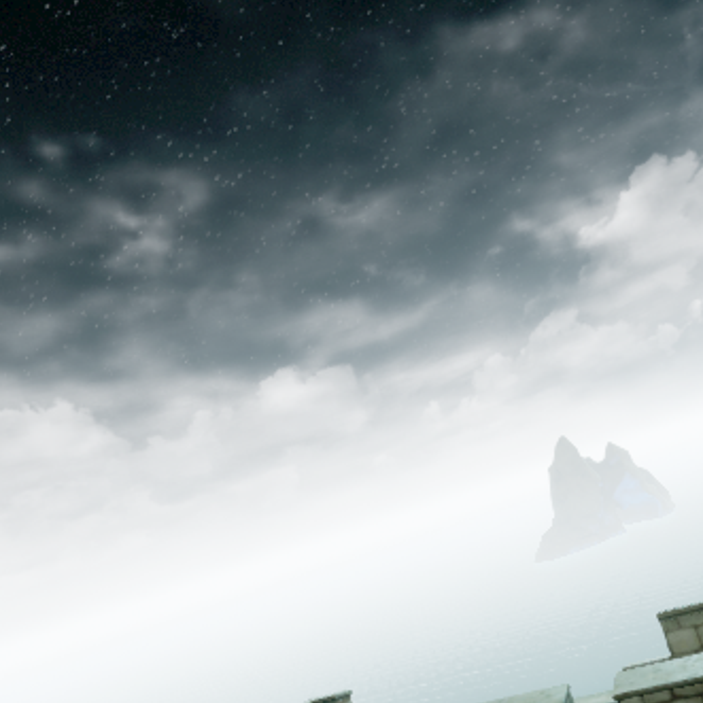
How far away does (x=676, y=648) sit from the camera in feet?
37.9

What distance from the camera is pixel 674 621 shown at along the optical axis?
11.6 meters

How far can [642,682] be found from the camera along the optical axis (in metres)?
8.91

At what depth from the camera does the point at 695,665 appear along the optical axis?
8706mm
